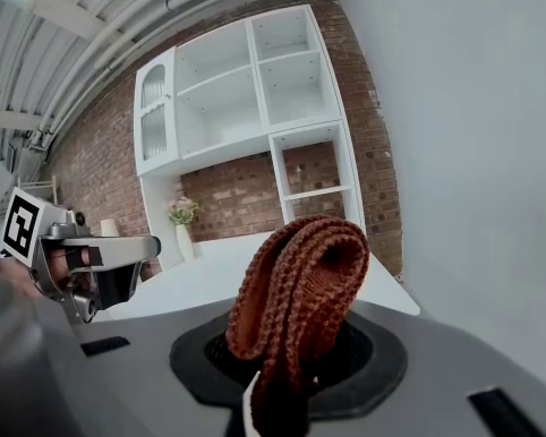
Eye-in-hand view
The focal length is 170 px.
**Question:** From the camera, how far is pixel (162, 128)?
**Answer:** About 0.696 m.

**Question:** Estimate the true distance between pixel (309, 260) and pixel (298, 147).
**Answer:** About 0.937 m.

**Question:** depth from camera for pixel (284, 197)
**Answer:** About 0.644 m.

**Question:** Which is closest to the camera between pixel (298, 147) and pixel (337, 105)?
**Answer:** Pixel (337, 105).

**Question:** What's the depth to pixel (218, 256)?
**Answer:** About 0.948 m.

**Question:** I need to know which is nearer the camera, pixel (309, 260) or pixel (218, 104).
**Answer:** Pixel (309, 260).

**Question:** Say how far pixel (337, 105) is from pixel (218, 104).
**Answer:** About 0.664 m.

